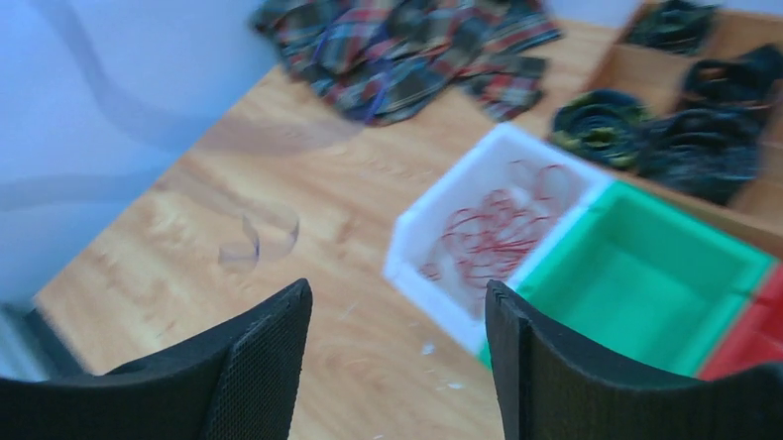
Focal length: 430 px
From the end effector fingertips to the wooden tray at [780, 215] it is 40 cm.
